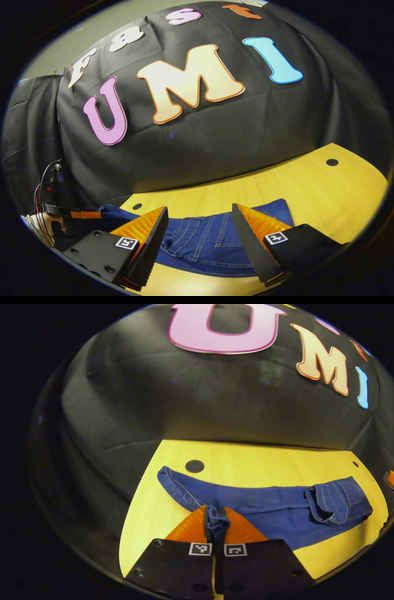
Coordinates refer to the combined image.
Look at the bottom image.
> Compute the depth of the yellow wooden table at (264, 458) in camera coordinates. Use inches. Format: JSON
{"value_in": 16.4}
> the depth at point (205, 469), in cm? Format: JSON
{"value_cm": 39.0}
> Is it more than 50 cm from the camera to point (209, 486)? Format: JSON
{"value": false}
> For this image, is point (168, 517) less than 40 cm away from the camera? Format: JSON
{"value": true}
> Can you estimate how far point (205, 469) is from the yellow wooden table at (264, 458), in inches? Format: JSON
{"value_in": 8.4}
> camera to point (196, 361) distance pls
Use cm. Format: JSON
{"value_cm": 25.4}
